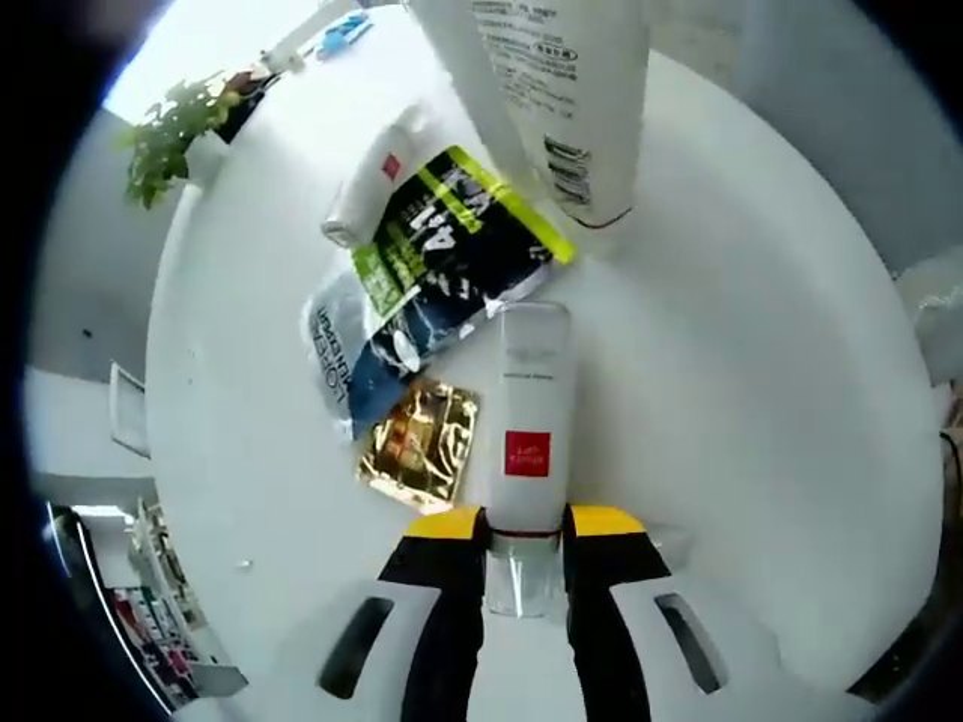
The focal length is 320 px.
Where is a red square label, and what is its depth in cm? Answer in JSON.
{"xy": [527, 447], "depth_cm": 10.5}
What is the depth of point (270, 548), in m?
0.183
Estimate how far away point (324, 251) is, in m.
0.190
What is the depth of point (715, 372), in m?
0.119
